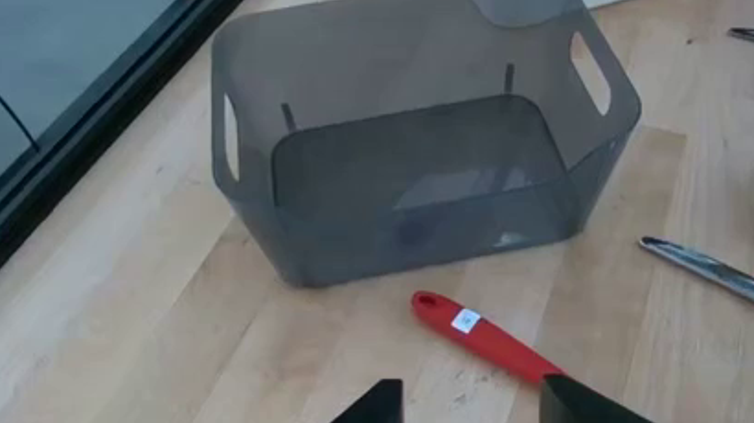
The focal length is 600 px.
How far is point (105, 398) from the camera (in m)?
0.296
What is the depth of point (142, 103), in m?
0.405
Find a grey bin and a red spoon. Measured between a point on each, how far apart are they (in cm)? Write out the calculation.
Grey bin: pixel (429, 149), depth ≈ 36.8 cm
Red spoon: pixel (456, 322), depth ≈ 29.2 cm
Offset in the image plane ≈ 10.3 cm
Depth offset = 36.8 - 29.2 = 7.6 cm
Distance = sqrt(offset in the image plane^2 + depth offset^2) = sqrt(10.3^2 + 7.6^2) = 12.8 cm
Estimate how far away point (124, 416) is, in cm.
29.0
